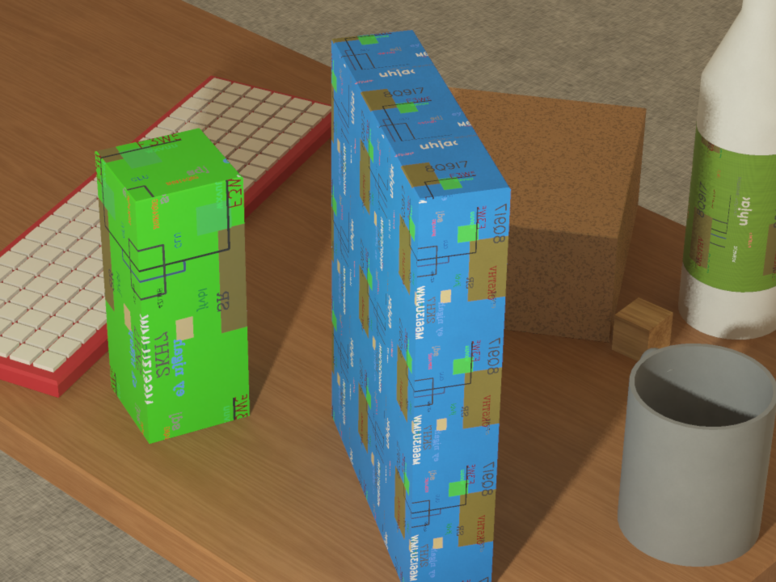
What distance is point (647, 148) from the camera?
10.973 ft

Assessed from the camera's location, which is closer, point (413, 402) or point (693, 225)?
point (413, 402)

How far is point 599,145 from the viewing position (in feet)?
5.303

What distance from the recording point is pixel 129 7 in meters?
1.994

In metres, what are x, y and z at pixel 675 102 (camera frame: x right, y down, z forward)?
(0.451, -0.296, 3.468)

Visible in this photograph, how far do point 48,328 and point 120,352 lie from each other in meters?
0.095

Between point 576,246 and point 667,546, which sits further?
point 576,246

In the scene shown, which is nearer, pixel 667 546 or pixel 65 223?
pixel 667 546

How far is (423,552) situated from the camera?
1305mm

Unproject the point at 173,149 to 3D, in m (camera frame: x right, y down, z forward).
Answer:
(-0.137, -0.090, 1.406)

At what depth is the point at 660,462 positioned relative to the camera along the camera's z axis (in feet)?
4.344

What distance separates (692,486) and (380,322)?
212 millimetres

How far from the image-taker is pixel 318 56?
3582 millimetres

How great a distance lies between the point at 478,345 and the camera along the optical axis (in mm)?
1233

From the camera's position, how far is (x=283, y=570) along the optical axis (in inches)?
53.11

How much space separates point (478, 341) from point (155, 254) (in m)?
0.249

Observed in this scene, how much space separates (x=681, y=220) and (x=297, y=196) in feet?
5.023
